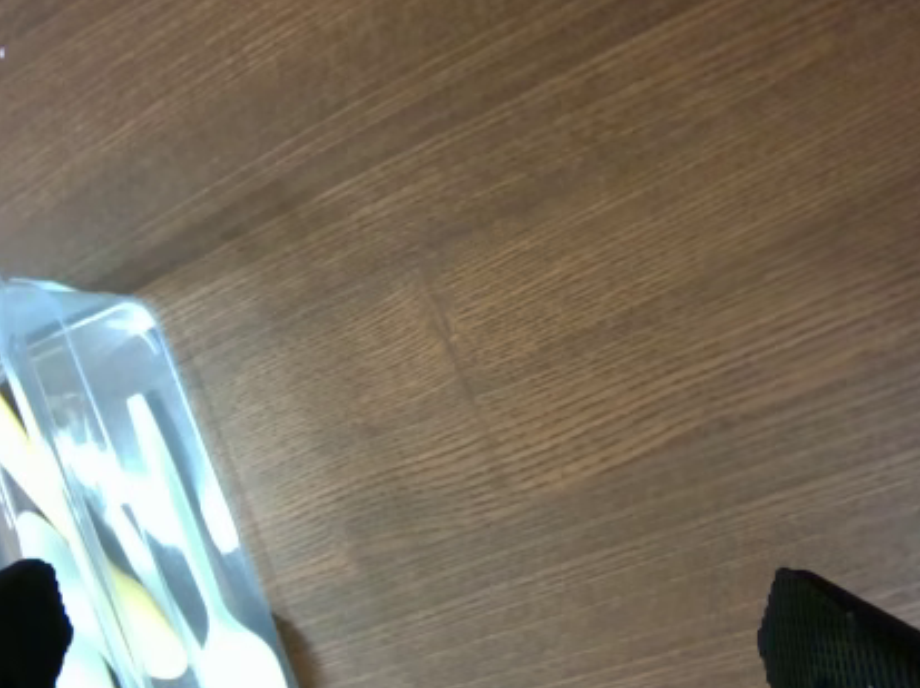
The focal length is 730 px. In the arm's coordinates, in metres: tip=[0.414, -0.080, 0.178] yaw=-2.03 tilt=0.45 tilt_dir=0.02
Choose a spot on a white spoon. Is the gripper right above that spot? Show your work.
White spoon: pixel (237, 664)
Spot straight below the gripper: (520, 411)
Offset right in the picture ≈ -0.115 m
Offset up in the picture ≈ -0.110 m
Picture right, in the arm's axes = (cos(yaw), sin(yaw)) = (cos(-2.03), sin(-2.03)) = (-0.443, -0.896)
Picture up, in the arm's axes = (-sin(yaw), cos(yaw)) = (0.896, -0.443)
Move = offset right · picture right + offset up · picture up = -0.115 · (-0.443, -0.896) + (-0.110) · (0.896, -0.443) = (-0.048, 0.152) m
New position = tip + move = (0.414, -0.080) + (-0.048, 0.152) = (0.366, 0.072) m
Length of the move = √((-0.048)² + 0.152²) = 0.159 m
Lined up (within 0.02 m)? 0.159 ≥ 0.02, so no
